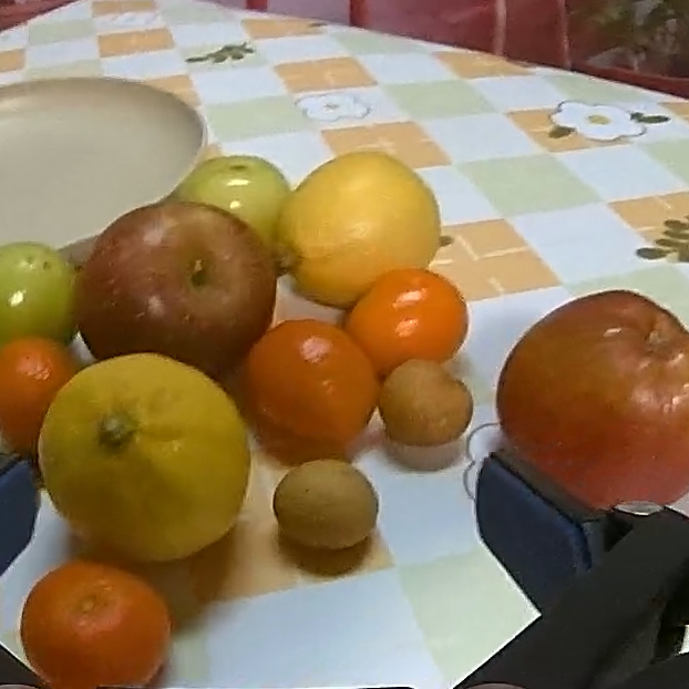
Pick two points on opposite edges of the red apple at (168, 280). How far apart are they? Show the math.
Actual size ≈ 6.3 cm
Opposite edges: (82, 265), (275, 300)
Apparent size = √((275 − 82)² + (300 − 265)²) = 196 px
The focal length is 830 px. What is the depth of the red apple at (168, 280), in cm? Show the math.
Depth = focal length × actual size ÷ apparent size = 830 × 6.3 ÷ 196 = 26.7 cm
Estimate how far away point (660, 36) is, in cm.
106.2
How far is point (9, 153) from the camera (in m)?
0.432
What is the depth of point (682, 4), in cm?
103.6
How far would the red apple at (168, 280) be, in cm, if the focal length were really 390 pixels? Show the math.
Depth = focal length × actual size ÷ apparent size = 390 × 6.3 ÷ 196 = 12.5 cm
